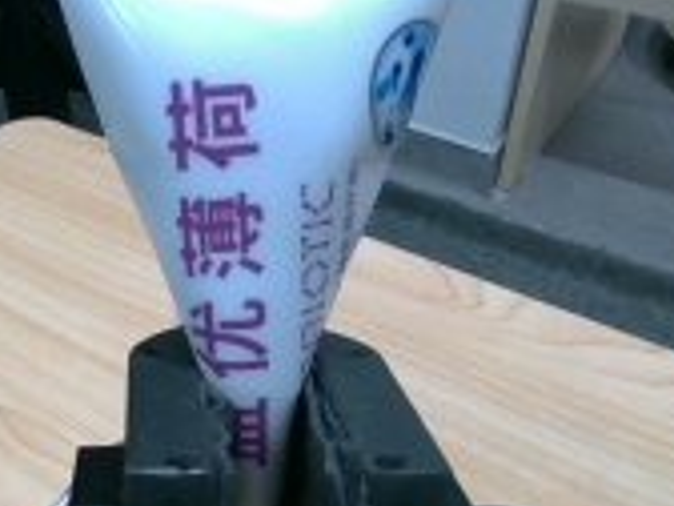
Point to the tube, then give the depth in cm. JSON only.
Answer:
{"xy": [254, 122], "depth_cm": 7.4}

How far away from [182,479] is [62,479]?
0.860 feet

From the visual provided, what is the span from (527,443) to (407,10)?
0.294 metres

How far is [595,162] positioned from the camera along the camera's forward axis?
1.599m

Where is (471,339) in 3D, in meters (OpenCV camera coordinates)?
(0.055, 0.038, 0.387)

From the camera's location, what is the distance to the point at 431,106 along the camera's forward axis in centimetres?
150.7

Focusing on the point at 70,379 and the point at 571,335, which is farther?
the point at 571,335

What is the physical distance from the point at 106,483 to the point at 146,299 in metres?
0.319

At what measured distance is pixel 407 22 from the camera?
75 millimetres

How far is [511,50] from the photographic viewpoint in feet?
4.577

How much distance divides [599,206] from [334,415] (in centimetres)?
147.8

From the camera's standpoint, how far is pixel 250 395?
0.087 metres

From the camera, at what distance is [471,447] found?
1.122 ft

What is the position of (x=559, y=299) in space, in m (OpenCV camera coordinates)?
(0.313, 0.071, 1.342)

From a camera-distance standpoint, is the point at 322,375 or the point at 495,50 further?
the point at 495,50

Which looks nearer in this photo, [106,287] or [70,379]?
[70,379]

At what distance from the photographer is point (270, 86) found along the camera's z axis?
73 millimetres

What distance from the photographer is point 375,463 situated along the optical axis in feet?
0.252
